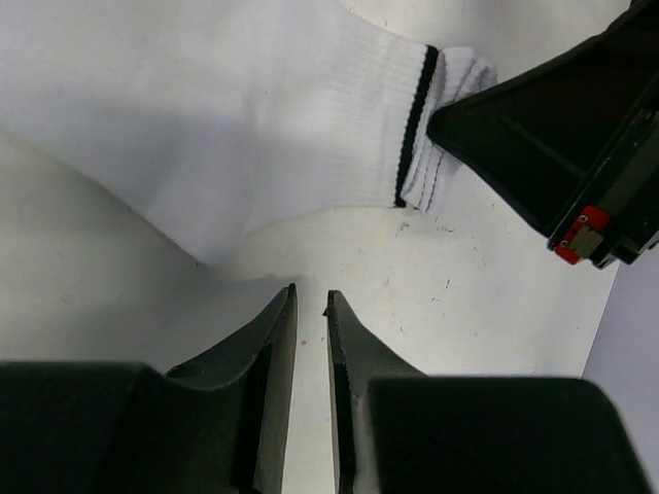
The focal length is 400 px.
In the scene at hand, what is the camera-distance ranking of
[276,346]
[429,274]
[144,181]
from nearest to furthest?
[276,346] → [144,181] → [429,274]

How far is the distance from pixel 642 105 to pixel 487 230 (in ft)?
0.556

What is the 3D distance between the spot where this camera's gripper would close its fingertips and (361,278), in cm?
5.7

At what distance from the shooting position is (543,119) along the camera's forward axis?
145 mm

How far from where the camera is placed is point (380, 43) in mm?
164

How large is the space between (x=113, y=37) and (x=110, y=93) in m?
0.014

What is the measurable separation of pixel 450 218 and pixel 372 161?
0.273 ft

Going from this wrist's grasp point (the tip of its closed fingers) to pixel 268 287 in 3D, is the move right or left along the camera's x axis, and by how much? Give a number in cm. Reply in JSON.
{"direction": "left", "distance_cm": 1.8}

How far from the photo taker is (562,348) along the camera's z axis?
49.3cm

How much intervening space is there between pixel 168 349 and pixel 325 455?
0.414 feet

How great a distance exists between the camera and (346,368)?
7.7cm

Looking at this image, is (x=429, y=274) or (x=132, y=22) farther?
(x=429, y=274)

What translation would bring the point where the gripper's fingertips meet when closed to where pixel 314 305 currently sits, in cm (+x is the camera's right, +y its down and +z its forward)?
(0.0, 0.8, 3.6)

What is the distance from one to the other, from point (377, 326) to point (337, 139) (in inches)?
4.22

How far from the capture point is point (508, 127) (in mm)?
156

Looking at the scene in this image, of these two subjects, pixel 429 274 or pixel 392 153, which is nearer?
pixel 392 153

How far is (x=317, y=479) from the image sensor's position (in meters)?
0.224

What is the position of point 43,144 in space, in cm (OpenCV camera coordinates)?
(-7.3, -2.7, 10.3)

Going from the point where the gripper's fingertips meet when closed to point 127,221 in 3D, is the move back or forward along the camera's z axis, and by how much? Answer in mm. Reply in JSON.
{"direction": "back", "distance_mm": 28}

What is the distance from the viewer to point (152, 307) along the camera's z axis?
0.134m

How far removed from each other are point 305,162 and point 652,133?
0.356ft

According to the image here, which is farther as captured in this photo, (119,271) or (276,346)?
(119,271)

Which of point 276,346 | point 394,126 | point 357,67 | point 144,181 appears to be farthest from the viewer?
point 394,126

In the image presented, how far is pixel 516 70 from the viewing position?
0.246 m

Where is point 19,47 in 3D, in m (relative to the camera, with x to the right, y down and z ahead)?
(-0.073, -0.048, 0.095)

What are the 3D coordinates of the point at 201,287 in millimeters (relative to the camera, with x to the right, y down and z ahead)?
(-45, 14, 144)

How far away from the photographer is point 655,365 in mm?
580
